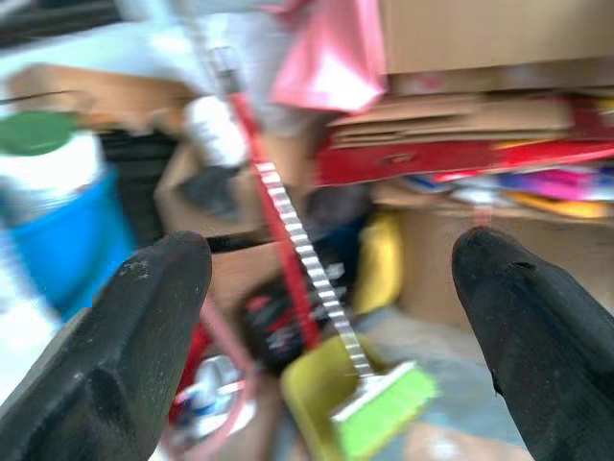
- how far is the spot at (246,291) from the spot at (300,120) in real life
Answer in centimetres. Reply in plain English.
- About 44.1 centimetres.
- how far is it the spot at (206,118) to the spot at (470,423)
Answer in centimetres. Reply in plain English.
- Around 89.0 centimetres.
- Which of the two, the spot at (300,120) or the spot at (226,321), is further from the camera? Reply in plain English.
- the spot at (226,321)
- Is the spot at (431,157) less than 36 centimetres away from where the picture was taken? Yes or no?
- No.
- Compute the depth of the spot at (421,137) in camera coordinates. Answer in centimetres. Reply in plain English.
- Looks like 64.7 centimetres.
